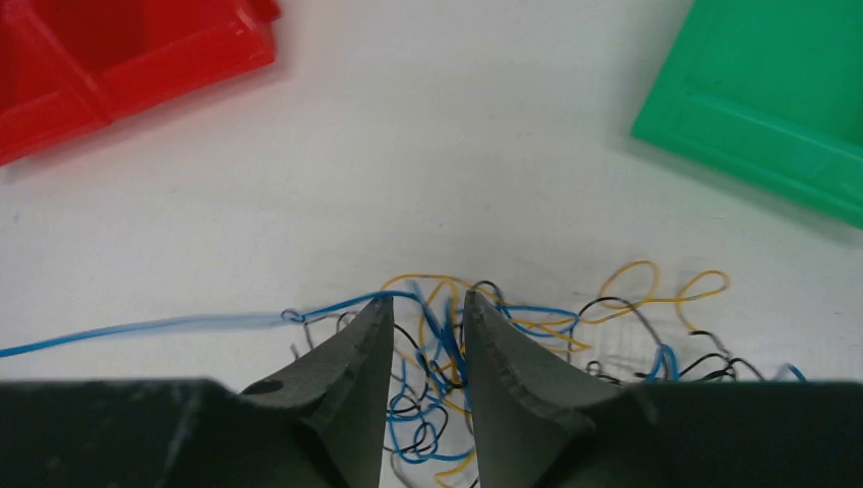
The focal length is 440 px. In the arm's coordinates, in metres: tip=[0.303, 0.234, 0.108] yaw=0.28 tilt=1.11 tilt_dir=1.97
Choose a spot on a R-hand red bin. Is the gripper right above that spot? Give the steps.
R-hand red bin: at (100, 56)
Where the gripper would land: (469, 316)
Offset right in the image ≈ -0.224 m
Offset up in the image ≈ 0.161 m
Image right, in the arm's axes = (cos(yaw), sin(yaw)) = (cos(0.28), sin(0.28)) = (0.961, 0.276)
Image up, in the arm's axes = (-sin(yaw), cos(yaw)) = (-0.276, 0.961)
Move = offset right × image right + offset up × image up = -0.224 × (0.961, 0.276) + 0.161 × (-0.276, 0.961) = (-0.260, 0.093) m
New position = tip + move = (0.303, 0.234) + (-0.260, 0.093) = (0.043, 0.327) m
Distance to move = √((-0.260)² + 0.093²) = 0.276 m
Lined up (within 0.02 m)? 0.276 ≥ 0.02, so no
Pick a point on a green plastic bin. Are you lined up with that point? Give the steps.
Green plastic bin: at (762, 51)
Where the gripper would land: (469, 316)
Offset right in the image ≈ 0.157 m
Offset up in the image ≈ 0.135 m
Image right, in the arm's axes = (cos(yaw), sin(yaw)) = (cos(0.28), sin(0.28)) = (0.961, 0.276)
Image up, in the arm's axes = (-sin(yaw), cos(yaw)) = (-0.276, 0.961)
Move = offset right × image right + offset up × image up = 0.157 × (0.961, 0.276) + 0.135 × (-0.276, 0.961) = (0.114, 0.173) m
New position = tip + move = (0.303, 0.234) + (0.114, 0.173) = (0.417, 0.407) m
Distance to move = √(0.114² + 0.173²) = 0.207 m
Lined up (within 0.02 m)? 0.207 ≥ 0.02, so no
